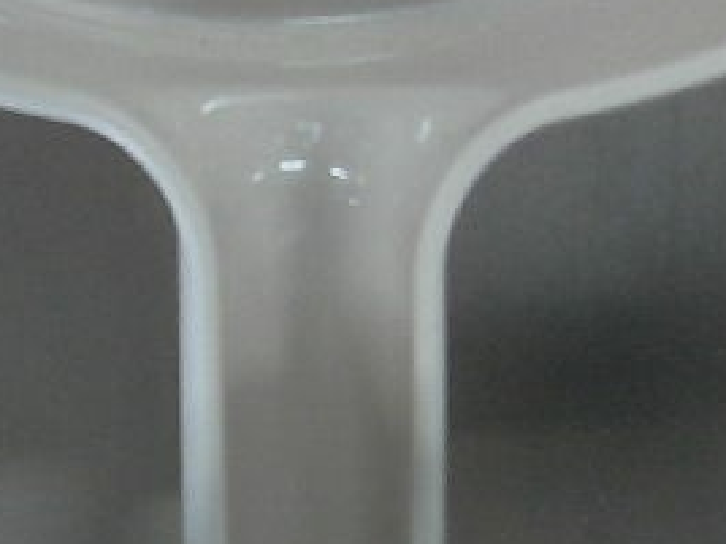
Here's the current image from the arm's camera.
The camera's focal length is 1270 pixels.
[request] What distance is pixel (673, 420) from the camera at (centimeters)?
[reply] 22
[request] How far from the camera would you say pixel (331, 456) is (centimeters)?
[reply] 15
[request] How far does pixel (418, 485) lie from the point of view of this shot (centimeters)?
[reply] 15
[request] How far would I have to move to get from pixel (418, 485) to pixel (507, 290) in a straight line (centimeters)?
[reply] 8
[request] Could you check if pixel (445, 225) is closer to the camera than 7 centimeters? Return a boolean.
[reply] false
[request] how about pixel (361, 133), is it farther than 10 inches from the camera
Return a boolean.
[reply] false
